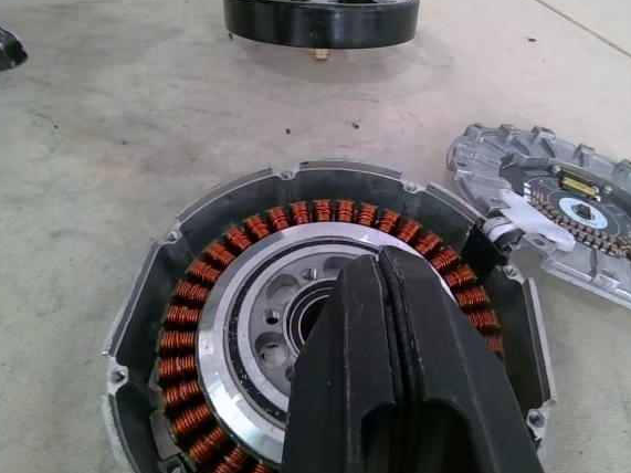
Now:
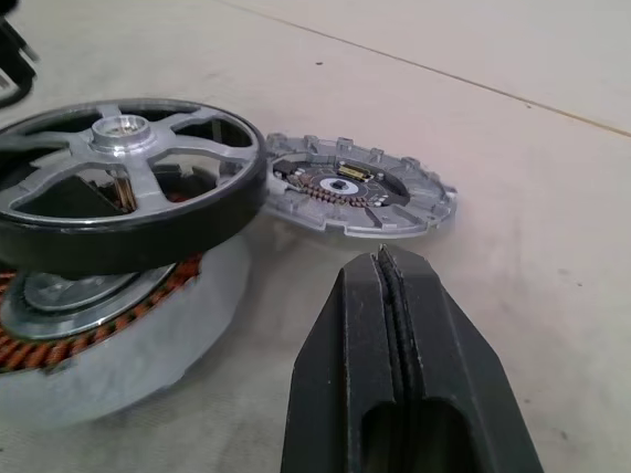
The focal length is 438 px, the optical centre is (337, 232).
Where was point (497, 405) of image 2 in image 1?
on the gripper
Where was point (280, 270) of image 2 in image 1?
hidden
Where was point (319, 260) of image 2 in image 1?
hidden
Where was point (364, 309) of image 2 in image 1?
on the gripper
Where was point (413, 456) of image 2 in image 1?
on the gripper
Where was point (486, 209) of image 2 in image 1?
out of view
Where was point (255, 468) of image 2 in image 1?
out of view
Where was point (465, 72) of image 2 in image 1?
out of view
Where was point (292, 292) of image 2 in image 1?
hidden
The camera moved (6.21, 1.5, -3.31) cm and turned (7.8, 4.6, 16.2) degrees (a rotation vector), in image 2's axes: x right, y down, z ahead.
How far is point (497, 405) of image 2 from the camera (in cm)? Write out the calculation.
In image 1: it moves with the camera, so can't triangulate
Depth: about 5.8 cm
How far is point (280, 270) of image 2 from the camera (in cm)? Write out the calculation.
In image 1: hidden, so can't triangulate
Depth: about 16.4 cm
